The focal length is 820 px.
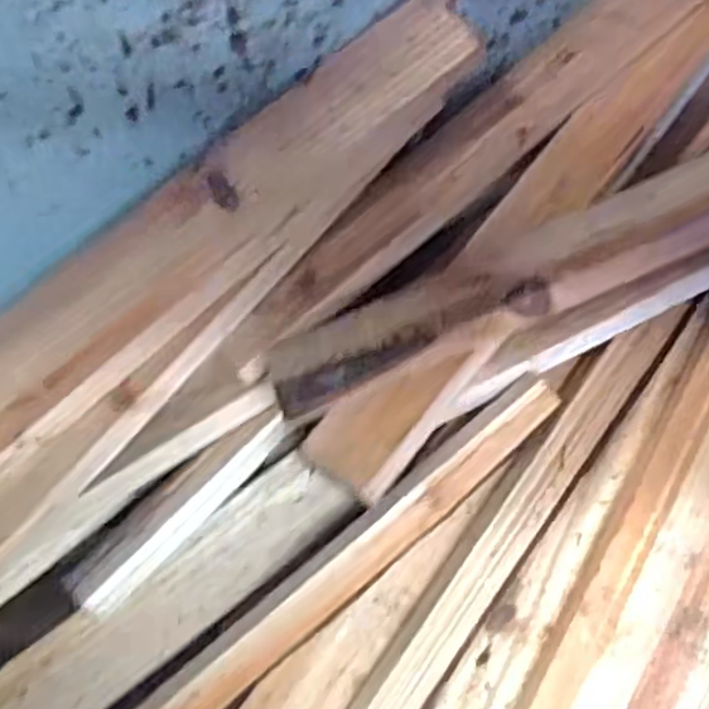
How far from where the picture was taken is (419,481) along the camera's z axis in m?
0.438

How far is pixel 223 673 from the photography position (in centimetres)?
43.2

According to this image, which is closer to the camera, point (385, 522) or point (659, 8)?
point (385, 522)

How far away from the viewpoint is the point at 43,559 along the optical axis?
1.637ft

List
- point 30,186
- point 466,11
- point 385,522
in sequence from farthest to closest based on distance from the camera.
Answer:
point 466,11, point 30,186, point 385,522

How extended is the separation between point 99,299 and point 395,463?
7.78 inches

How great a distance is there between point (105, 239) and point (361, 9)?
0.209 m

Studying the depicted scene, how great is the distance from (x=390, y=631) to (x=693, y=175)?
295mm

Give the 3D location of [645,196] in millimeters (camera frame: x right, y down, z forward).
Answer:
(155, -83, 436)

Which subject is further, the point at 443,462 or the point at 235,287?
the point at 235,287

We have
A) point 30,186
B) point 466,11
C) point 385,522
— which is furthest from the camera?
point 466,11

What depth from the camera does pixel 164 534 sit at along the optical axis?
47.1 centimetres

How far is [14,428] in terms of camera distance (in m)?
0.483

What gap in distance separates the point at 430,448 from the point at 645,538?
13.3cm

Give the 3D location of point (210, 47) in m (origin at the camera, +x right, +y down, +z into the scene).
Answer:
(-0.080, -0.171, 0.491)

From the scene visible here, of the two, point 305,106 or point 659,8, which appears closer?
point 305,106

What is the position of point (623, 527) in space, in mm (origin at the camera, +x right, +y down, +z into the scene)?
(153, 98, 446)

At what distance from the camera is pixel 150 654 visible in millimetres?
461

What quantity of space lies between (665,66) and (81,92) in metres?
0.342

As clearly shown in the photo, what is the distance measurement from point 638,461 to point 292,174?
256 mm

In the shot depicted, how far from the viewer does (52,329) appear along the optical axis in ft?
1.614

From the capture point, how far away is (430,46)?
0.468 meters

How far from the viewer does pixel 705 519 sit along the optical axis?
0.449 meters
